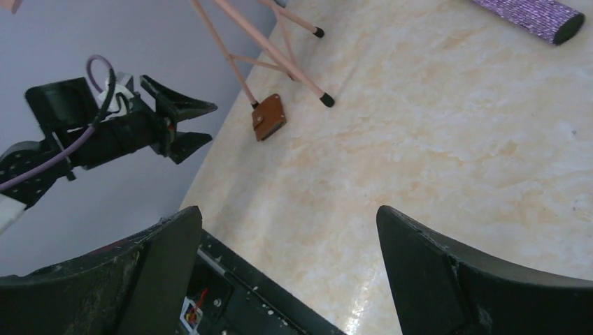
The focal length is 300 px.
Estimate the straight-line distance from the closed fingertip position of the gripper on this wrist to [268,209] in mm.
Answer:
423

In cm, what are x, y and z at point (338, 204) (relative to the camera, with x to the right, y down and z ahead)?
(6.4, 5.4, 46.7)

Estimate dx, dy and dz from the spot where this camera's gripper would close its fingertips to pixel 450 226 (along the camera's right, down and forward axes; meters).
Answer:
(0.183, 0.046, 0.201)

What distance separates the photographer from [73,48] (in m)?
0.627

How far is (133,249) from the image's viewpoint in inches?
3.46

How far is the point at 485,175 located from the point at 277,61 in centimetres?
38.1

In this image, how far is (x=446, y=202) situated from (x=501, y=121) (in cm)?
11.8

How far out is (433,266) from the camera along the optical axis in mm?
89

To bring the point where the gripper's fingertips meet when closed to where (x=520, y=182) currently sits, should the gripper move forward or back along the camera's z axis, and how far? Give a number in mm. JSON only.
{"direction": "forward", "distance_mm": 174}

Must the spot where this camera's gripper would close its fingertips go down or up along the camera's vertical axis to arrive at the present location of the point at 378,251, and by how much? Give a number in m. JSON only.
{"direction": "down", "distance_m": 0.087}

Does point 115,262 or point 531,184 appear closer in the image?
point 115,262

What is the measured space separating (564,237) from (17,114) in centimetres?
87.7

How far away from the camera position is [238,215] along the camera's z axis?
0.617m

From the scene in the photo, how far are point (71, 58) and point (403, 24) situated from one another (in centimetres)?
67.2

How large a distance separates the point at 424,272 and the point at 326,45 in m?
0.658

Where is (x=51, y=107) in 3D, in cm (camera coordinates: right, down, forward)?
(-30.1, -7.6, 36.6)

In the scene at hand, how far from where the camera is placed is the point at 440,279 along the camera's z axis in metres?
0.086

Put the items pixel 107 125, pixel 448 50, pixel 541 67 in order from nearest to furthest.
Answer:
pixel 541 67, pixel 107 125, pixel 448 50

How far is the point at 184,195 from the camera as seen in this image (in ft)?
2.810

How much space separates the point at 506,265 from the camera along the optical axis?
8.0cm

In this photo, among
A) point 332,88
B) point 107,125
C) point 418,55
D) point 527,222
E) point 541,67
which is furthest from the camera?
point 332,88

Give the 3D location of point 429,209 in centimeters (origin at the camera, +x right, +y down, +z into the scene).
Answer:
(16.5, 4.9, 37.4)

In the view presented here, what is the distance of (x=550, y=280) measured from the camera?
0.062 m

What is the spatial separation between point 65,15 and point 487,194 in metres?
0.812

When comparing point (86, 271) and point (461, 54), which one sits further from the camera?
point (461, 54)

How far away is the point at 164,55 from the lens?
749 mm

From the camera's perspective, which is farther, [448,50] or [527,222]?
[448,50]
